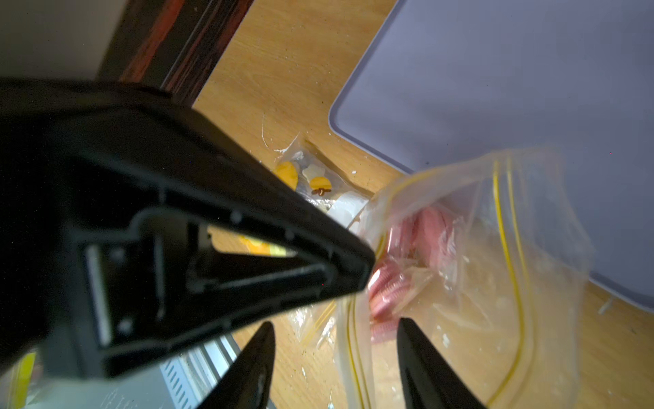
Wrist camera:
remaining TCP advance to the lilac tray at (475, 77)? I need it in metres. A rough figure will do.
0.24 metres
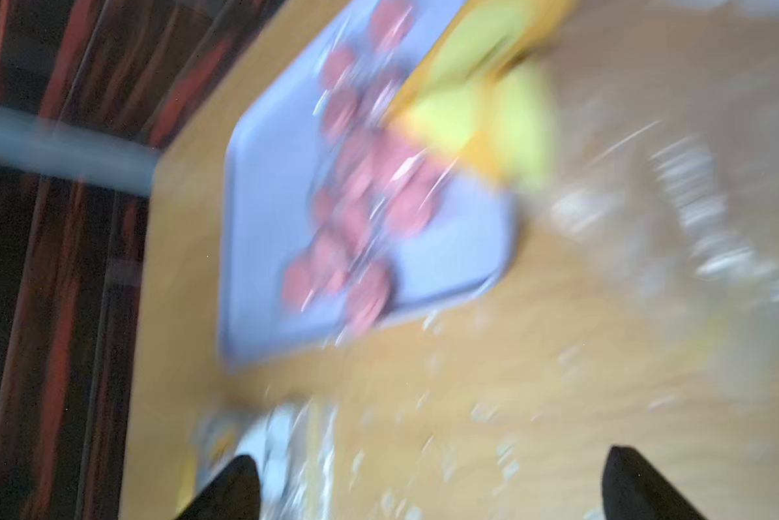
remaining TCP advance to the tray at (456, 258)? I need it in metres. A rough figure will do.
0.18 metres
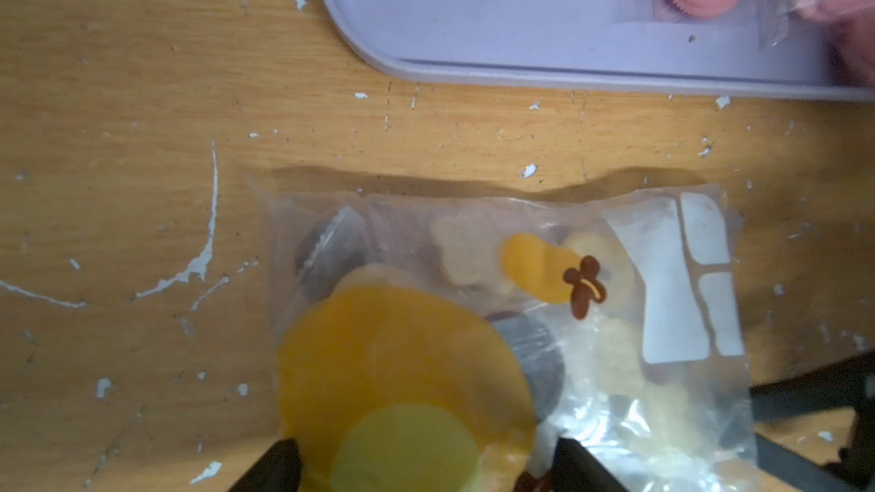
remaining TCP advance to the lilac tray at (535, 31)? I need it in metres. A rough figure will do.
0.10 metres
